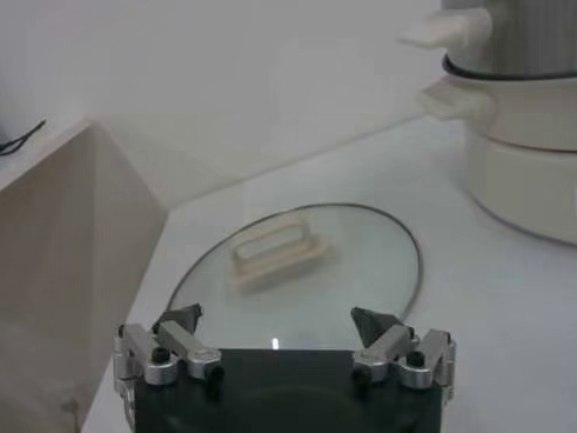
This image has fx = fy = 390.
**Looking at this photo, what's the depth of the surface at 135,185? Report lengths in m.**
0.678

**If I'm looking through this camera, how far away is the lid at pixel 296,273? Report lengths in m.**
0.411

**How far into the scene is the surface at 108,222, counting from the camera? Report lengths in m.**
0.705

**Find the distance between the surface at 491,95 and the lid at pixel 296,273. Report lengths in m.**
0.237

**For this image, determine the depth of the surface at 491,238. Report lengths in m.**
0.372

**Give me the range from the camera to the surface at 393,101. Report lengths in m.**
0.651

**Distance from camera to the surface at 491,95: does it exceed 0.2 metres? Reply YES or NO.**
YES.

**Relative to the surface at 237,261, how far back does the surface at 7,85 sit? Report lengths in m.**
0.198

